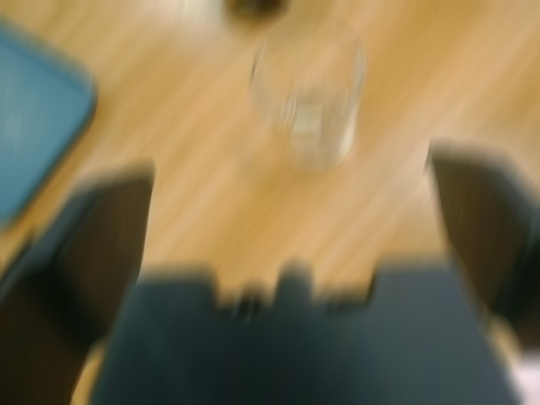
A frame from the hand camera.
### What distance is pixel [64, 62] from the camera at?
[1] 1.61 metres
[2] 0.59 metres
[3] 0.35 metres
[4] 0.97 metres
[3]

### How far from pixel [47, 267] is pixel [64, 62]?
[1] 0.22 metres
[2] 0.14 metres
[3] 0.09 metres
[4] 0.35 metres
[4]

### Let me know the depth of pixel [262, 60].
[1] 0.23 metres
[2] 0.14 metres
[1]

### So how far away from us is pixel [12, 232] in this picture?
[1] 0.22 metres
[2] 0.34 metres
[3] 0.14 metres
[2]

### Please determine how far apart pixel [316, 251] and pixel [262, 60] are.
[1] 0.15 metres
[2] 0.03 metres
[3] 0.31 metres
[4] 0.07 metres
[1]

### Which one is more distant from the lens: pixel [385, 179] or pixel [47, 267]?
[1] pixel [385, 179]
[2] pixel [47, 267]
[1]

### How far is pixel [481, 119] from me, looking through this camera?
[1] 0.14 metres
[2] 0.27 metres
[2]

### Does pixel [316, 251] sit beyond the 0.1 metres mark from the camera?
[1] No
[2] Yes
[2]

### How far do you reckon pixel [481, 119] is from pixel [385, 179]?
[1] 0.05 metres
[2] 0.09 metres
[2]

